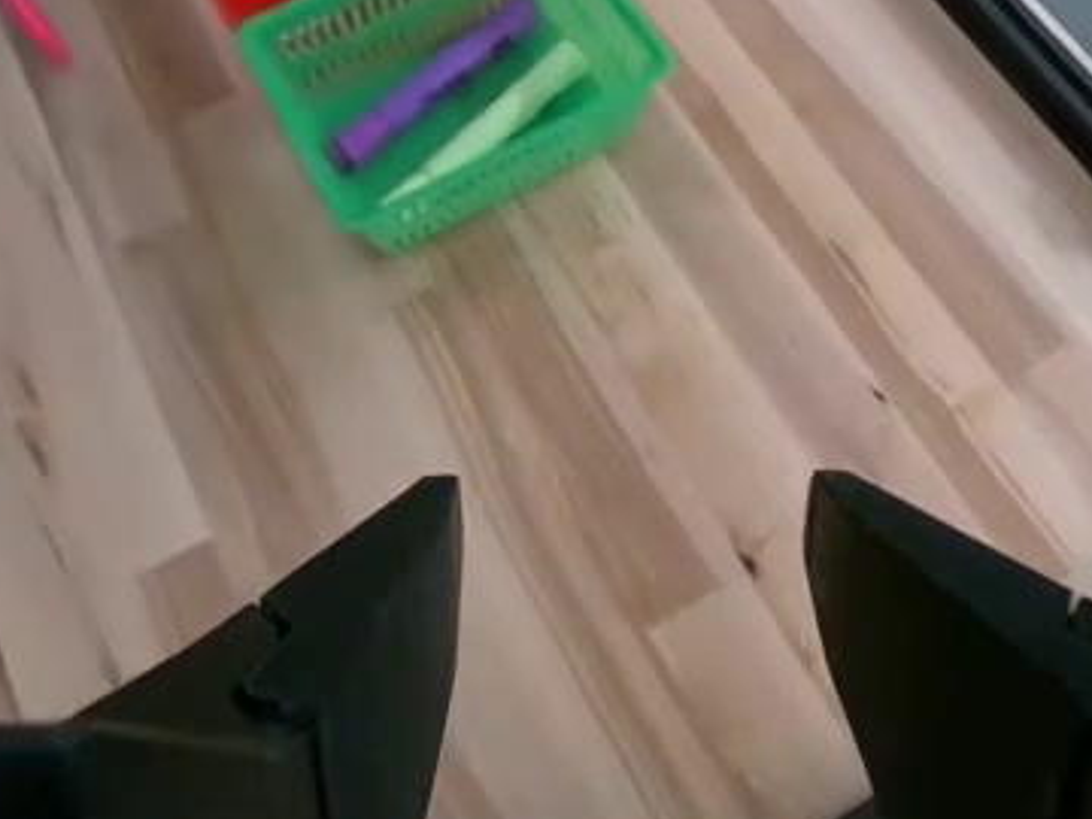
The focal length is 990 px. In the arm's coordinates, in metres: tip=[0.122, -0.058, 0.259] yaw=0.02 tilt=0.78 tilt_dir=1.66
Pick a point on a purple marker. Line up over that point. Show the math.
Purple marker: pixel (511, 22)
Going straight down, the gripper lands at: (625, 693)
Error right in the image ≈ -0.045 m
Error up in the image ≈ 0.292 m
Image right, in the arm's axes = (cos(yaw), sin(yaw)) = (cos(0.02), sin(0.02)) = (1.000, 0.020)
Image up, in the arm's axes = (-sin(yaw), cos(yaw)) = (-0.020, 1.000)
Move = error right * image right + error up * image up = -0.045 * (1.000, 0.020) + 0.292 * (-0.020, 1.000) = (-0.051, 0.291) m
Target = tip + move = (0.122, -0.058) + (-0.051, 0.291) = (0.071, 0.233) m
Distance to move = sqrt((-0.051)^2 + 0.291^2) = 0.295 m
Lined up already (within 0.02 m)? 0.295 >= 0.02, so no
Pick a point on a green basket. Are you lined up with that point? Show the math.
Green basket: pixel (356, 34)
Going straight down, the gripper lands at: (625, 693)
Error right in the image ≈ -0.113 m
Error up in the image ≈ 0.274 m
Image right, in the arm's axes = (cos(yaw), sin(yaw)) = (cos(0.02), sin(0.02)) = (1.000, 0.020)
Image up, in the arm's axes = (-sin(yaw), cos(yaw)) = (-0.020, 1.000)
Move = error right * image right + error up * image up = -0.113 * (1.000, 0.020) + 0.274 * (-0.020, 1.000) = (-0.118, 0.272) m
Target = tip + move = (0.122, -0.058) + (-0.118, 0.272) = (0.004, 0.214) m
Distance to move = sqrt((-0.118)^2 + 0.272^2) = 0.296 m
Lined up (within 0.02 m)? 0.296 >= 0.02, so no
